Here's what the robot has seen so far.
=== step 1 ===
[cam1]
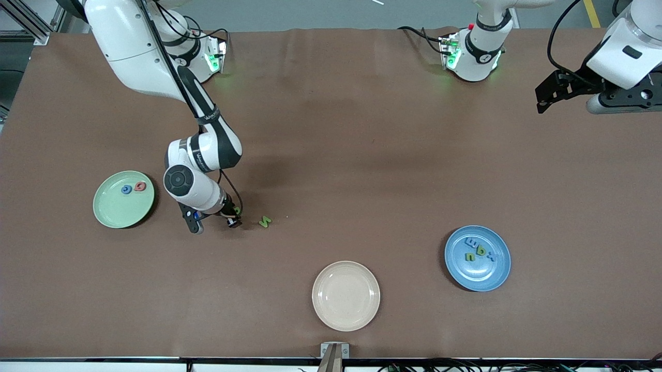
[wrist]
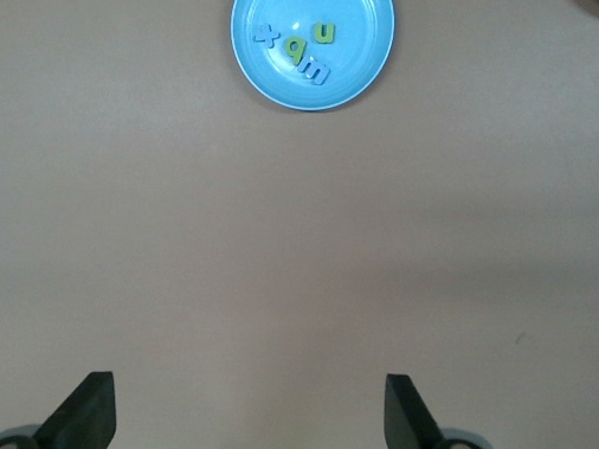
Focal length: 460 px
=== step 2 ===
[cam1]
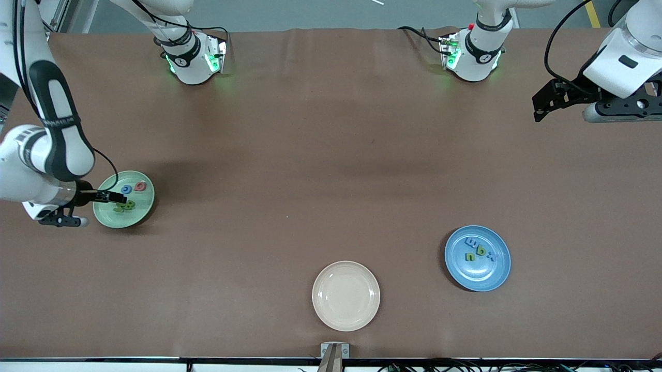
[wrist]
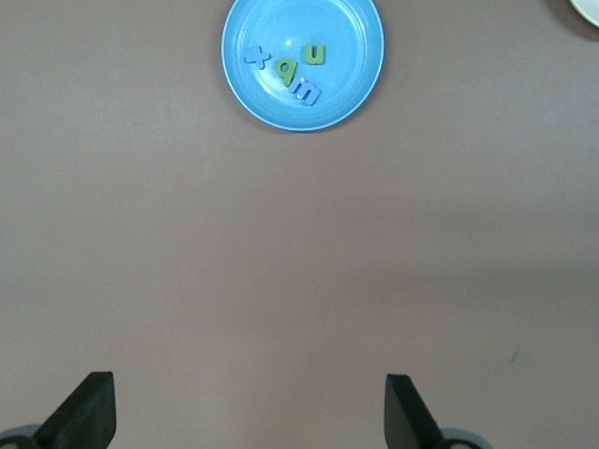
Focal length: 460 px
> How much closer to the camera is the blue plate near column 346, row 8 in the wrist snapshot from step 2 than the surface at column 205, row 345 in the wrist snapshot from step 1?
99 mm.
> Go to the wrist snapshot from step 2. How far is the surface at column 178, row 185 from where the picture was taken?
616 mm.
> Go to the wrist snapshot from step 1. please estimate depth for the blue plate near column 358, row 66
583 mm.
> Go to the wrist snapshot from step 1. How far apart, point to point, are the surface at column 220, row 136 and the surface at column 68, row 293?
324 mm.
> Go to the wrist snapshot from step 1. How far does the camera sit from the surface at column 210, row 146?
614 mm.
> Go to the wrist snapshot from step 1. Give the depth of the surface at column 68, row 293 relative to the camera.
656 mm.
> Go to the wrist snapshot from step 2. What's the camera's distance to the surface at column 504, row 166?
608 mm.
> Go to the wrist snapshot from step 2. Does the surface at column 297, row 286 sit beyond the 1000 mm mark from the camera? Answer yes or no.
No.
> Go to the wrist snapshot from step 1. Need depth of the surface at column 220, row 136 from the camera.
612 mm.
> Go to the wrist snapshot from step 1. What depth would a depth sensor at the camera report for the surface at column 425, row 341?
657 mm.
